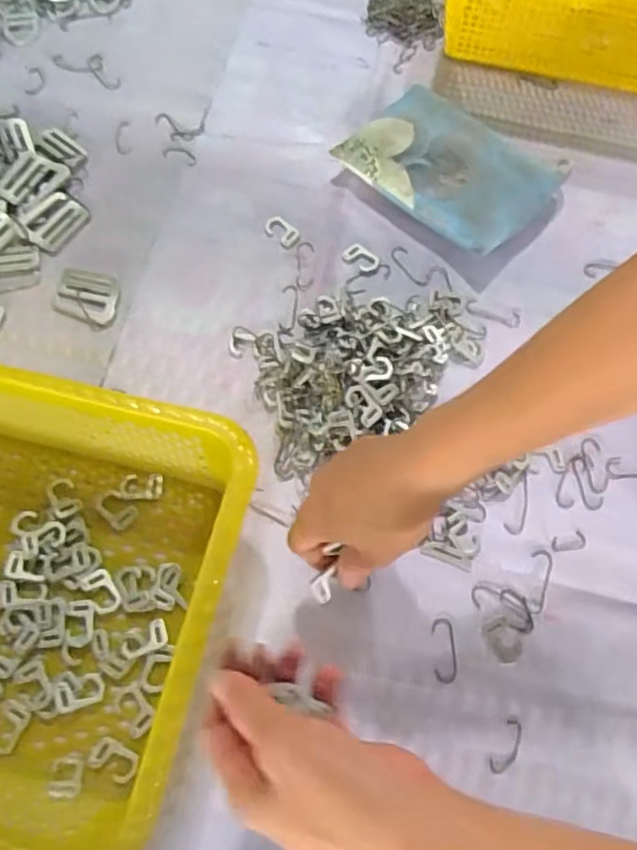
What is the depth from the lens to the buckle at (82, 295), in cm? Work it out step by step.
Opposite edges: (56, 289), (118, 306)
Physical size across the line of sight ≈ 5.3 cm
Size in pixels = √((118 − 56)² + (306 − 289)²) = 64 px
Focal length ≈ 630 px
Distance from the camera = focal length × physical size / size in pixels = 630 × 5.3 / 64 = 52.2 cm
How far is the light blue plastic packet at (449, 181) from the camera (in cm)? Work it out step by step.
Opposite edges: (365, 125), (535, 219)
Physical size across the line of sight ≈ 16.9 cm
Size in pixels = √((535 − 365)² + (219 − 125)²) = 194 px
Distance from the camera = focal length × physical size / size in pixels = 630 × 16.9 / 194 = 54.9 cm
